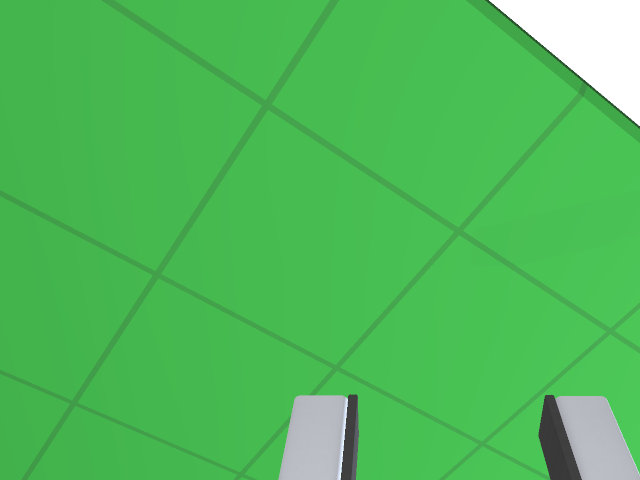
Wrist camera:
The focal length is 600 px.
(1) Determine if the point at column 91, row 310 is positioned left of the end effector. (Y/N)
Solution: Y
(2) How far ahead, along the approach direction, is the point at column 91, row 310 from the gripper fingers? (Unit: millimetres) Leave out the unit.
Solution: 39
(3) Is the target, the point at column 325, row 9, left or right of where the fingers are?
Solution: left
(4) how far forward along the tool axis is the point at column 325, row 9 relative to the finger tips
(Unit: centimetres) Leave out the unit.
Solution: 3.9
